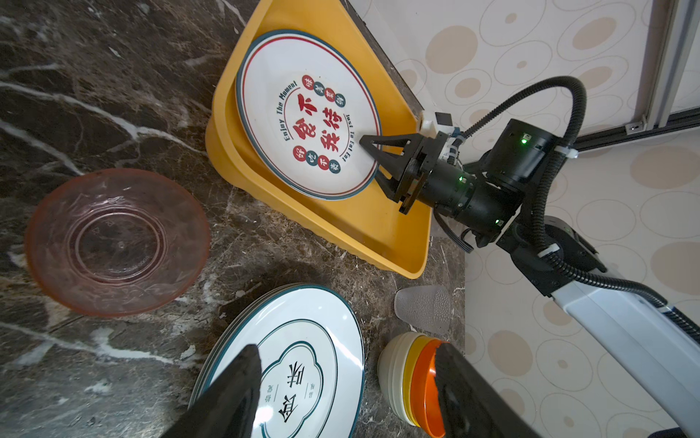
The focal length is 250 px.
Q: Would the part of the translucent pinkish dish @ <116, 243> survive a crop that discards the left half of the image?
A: no
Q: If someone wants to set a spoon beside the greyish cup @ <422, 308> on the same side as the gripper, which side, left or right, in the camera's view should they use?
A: left
